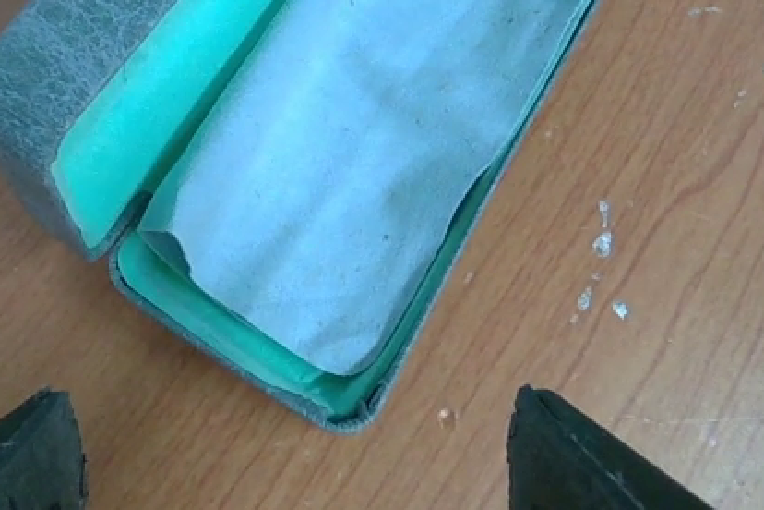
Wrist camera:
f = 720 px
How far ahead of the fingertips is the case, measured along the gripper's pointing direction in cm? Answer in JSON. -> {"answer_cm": 2.0}
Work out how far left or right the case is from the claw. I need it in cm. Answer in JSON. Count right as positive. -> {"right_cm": -2.7}
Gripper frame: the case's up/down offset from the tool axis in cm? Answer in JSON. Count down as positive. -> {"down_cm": -4.1}
